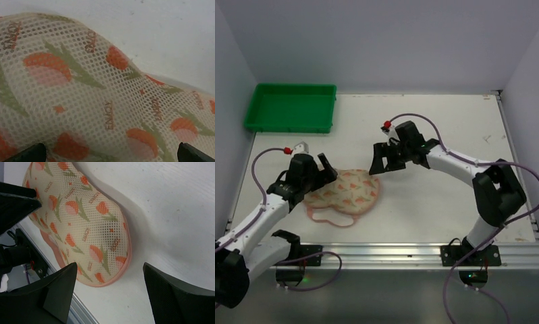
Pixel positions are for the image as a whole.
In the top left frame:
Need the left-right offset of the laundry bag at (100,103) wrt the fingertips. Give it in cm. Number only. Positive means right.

-1.0

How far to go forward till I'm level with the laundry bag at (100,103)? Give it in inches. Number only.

1.1

